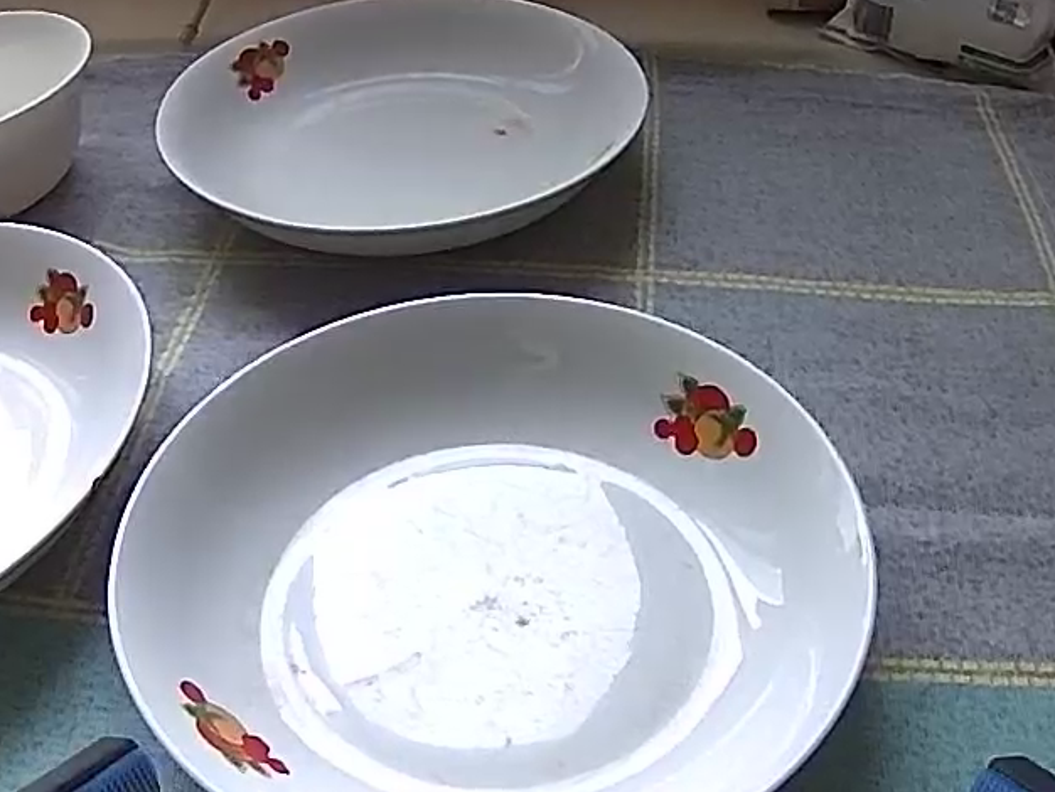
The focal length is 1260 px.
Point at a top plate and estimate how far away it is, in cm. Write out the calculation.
Location: (418, 122)
Edge pixels: (160, 154), (645, 94)
Size in the image = √((645 - 160)² + (154 - 94)²) = 489 px
Actual size ≈ 17.6 cm
Depth = focal length · actual size / size in the image = 1260 · 17.6 / 489 = 45.3 cm
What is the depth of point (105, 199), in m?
0.448
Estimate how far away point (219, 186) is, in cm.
42.6
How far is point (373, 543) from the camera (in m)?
0.324
